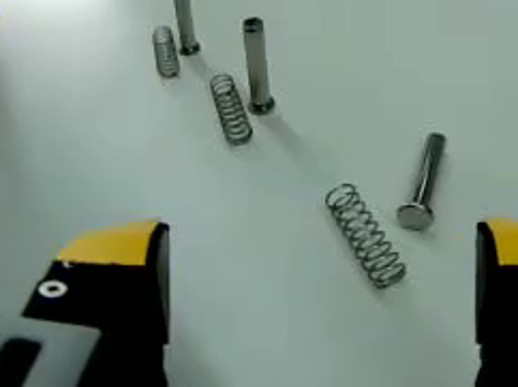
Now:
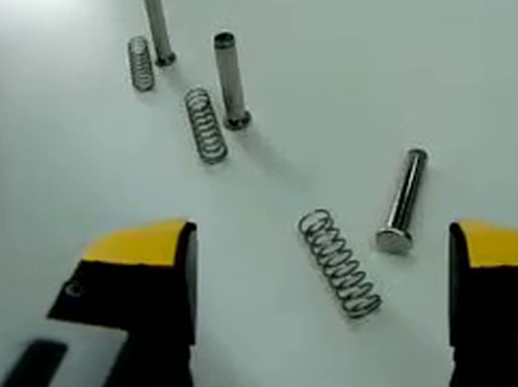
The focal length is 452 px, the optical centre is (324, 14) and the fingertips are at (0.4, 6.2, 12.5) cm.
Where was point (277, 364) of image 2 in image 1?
[301, 335]
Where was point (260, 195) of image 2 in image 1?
[284, 174]
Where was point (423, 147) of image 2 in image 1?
[442, 132]
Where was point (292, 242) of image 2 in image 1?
[318, 216]
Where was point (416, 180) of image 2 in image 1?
[434, 163]
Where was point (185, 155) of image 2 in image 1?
[209, 136]
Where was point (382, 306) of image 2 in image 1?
[406, 277]
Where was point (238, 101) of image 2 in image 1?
[264, 85]
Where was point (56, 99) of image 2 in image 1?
[79, 83]
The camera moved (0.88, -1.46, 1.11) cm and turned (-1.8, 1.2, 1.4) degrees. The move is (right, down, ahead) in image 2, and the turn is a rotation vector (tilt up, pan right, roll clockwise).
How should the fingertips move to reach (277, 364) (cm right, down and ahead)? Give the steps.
Same point in image 1: (301, 335)
Lens distortion: too large to triangulate
Estimated depth ≈ 13.4 cm
Right of the camera ≈ -1.8 cm
Down from the camera ≈ 13.4 cm
Offset = (right, down, depth) - fingertips = (-1.8, 13.4, 13.4) - (0.4, 6.2, 12.5) = (-2.2, 7.2, 0.9) cm
Between the fingers? no
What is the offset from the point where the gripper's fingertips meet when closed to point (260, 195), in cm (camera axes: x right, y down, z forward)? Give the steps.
Same point in image 1: (284, 174)
Lens distortion: too large to triangulate
Estimated depth ≈ 21.1 cm
Right of the camera ≈ -3.2 cm
Down from the camera ≈ 9.1 cm
Offset = (right, down, depth) - fingertips = (-3.2, 9.1, 21.1) - (0.4, 6.2, 12.5) = (-3.6, 2.9, 8.6) cm
Between the fingers? no
